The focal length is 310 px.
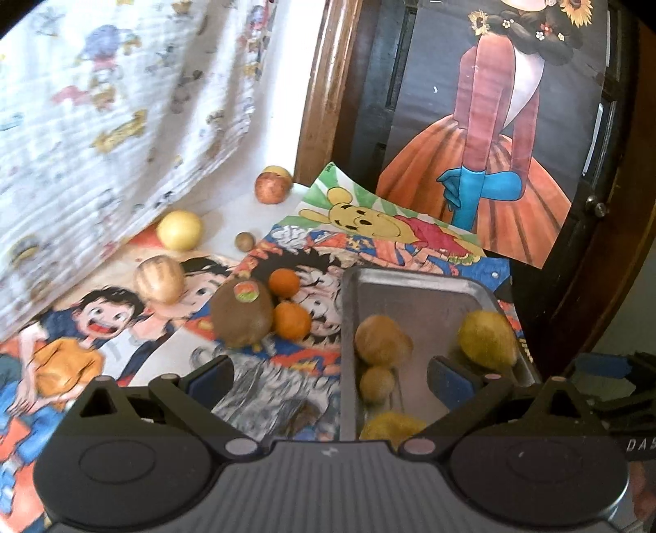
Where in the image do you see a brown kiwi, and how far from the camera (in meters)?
(242, 316), 0.234 meters

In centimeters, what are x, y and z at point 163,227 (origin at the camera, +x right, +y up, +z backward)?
(-20.6, 7.1, -33.2)

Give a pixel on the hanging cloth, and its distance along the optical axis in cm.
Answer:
(103, 115), 18.2 cm

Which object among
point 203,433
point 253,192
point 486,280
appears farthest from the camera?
point 253,192

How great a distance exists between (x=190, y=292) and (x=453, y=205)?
0.740 m

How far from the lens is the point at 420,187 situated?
2.610ft

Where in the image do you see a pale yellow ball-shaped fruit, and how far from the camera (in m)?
(179, 230), 0.339 m

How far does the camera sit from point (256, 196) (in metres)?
0.571

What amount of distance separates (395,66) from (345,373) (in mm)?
777

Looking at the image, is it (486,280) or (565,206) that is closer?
(486,280)

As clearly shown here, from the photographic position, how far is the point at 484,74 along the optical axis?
1.913 feet

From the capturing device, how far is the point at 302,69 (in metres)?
0.512

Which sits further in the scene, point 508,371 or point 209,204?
point 209,204

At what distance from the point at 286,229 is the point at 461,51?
2.217 ft

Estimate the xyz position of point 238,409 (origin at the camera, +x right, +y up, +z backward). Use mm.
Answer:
(-65, -90, -198)

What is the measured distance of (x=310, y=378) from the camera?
0.791 feet

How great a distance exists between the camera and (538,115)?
0.592 m

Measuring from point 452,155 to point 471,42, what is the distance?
0.341 m

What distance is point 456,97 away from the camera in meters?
0.640

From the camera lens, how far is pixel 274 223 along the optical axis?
1.606 feet
